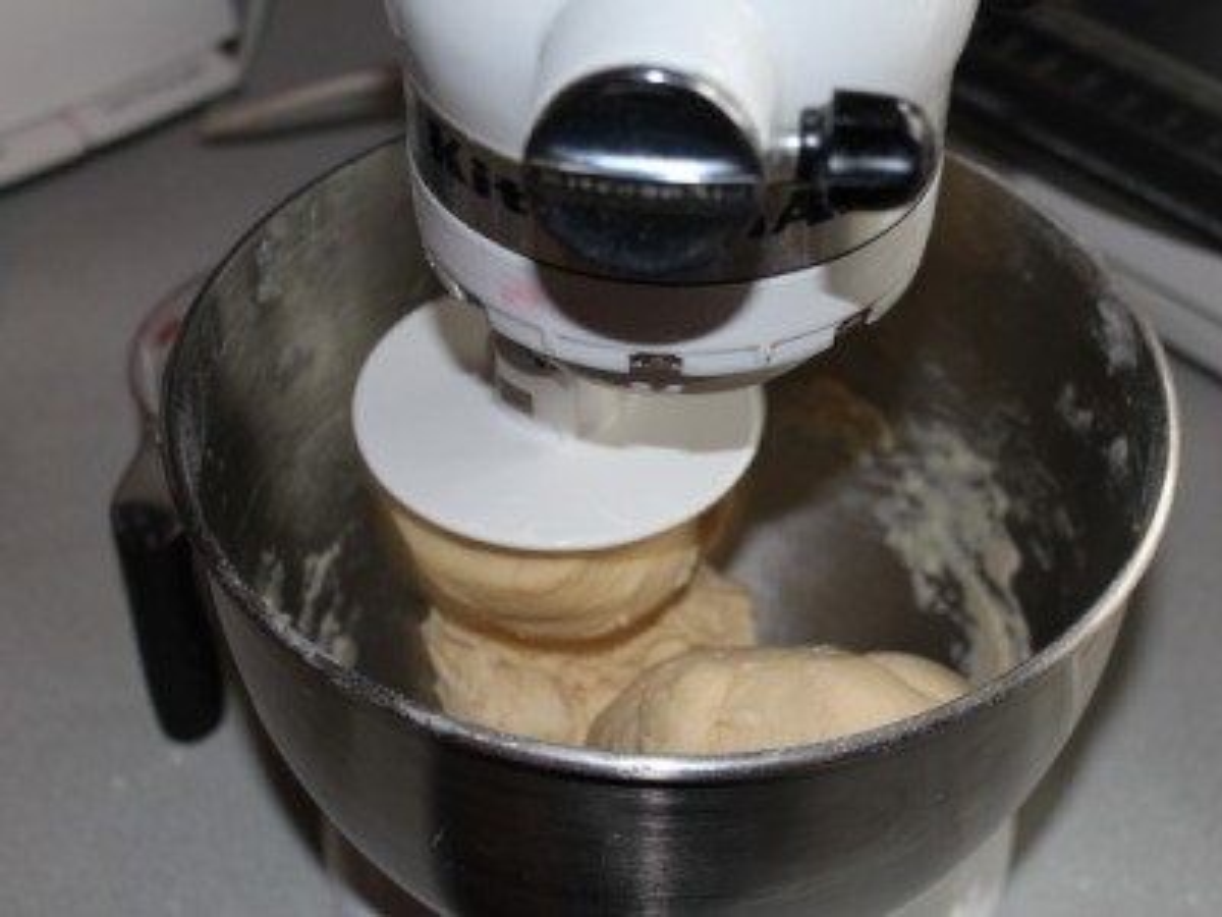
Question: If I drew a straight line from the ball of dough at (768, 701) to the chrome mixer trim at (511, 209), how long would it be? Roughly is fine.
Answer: Straight-line distance, the ball of dough at (768, 701) to the chrome mixer trim at (511, 209): 18 cm.

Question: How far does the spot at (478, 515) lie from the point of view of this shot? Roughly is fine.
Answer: The camera is separated from the spot at (478, 515) by 66 cm.

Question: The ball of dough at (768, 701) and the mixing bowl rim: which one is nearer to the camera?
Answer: Of the ball of dough at (768, 701) and the mixing bowl rim, the camera is closer to the mixing bowl rim.

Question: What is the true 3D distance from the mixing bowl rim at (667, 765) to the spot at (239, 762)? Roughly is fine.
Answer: Measured point to point, the mixing bowl rim at (667, 765) and the spot at (239, 762) are 24 cm apart.

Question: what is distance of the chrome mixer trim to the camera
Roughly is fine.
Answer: Measured from the camera, the chrome mixer trim is 54 cm away.

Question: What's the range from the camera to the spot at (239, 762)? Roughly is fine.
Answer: The distance between the lens and the spot at (239, 762) is 77 cm.

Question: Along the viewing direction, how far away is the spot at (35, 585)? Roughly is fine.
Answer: The spot at (35, 585) sits 81 cm from the camera.

